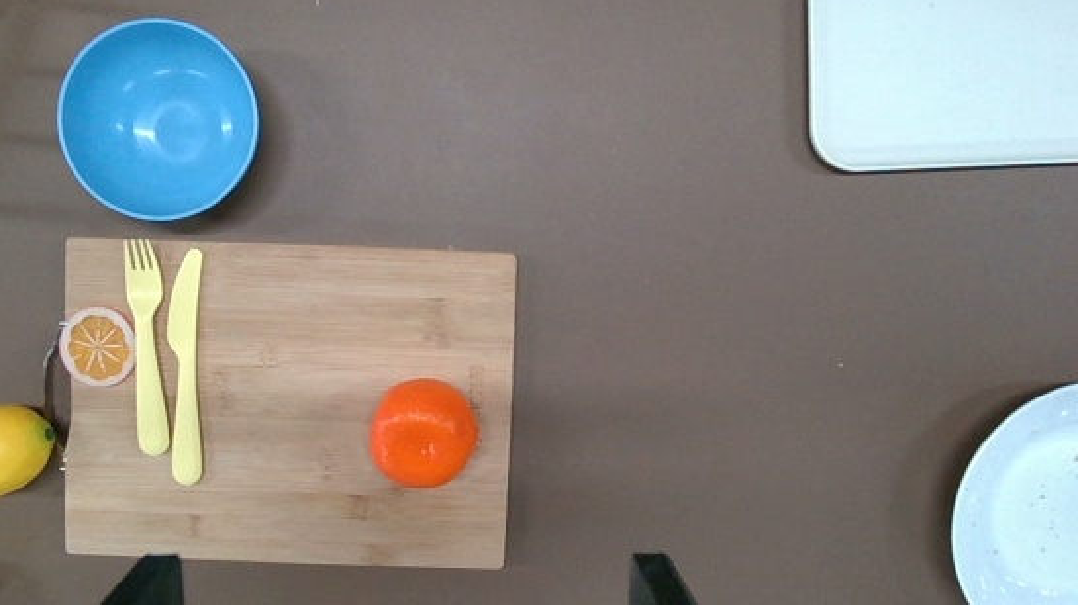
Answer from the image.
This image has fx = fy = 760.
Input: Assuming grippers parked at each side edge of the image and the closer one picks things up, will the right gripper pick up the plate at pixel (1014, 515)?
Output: yes
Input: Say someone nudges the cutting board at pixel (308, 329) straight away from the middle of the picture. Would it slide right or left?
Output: left
